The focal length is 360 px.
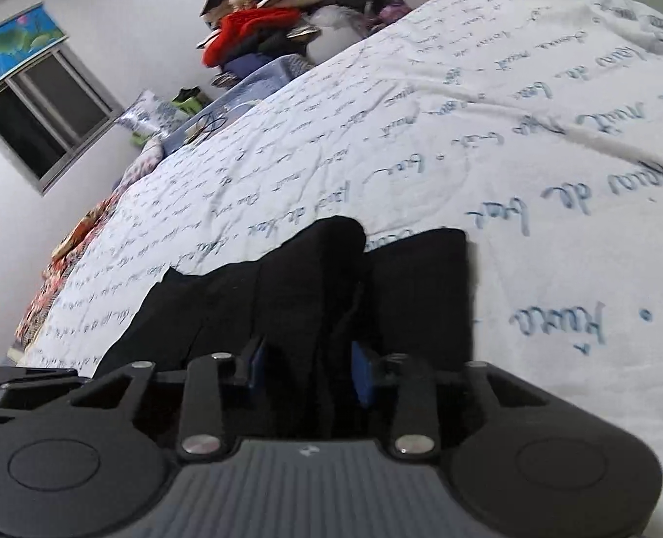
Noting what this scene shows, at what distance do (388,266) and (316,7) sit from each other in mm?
2511

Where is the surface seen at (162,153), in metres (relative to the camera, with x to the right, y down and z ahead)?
(-0.846, -0.578, 1.616)

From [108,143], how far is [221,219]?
2863 mm

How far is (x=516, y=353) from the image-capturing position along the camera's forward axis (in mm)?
117

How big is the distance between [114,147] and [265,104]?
2533mm

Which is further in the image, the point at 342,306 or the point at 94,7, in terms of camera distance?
the point at 94,7

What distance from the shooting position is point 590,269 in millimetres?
115

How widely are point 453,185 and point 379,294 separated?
8.7cm

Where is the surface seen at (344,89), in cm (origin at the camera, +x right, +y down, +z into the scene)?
(2.0, -24.2, 44.9)

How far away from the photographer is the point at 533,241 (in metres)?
0.141

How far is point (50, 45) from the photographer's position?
2.011 metres

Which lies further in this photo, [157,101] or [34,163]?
[157,101]

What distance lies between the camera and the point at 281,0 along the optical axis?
1852mm

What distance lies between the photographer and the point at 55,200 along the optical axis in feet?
6.813

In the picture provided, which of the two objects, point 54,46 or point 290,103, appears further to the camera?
point 54,46

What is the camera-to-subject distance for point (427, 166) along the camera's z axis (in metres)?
0.220

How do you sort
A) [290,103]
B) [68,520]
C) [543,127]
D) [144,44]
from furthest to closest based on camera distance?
[144,44] → [290,103] → [543,127] → [68,520]

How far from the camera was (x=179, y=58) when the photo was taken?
2.580 m

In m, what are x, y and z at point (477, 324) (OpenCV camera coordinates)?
(0.057, 0.022, 0.134)

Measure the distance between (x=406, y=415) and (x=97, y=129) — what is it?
3289mm

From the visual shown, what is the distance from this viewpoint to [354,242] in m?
0.168

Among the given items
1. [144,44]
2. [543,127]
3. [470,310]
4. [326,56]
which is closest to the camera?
[470,310]

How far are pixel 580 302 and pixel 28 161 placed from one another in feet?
10.145
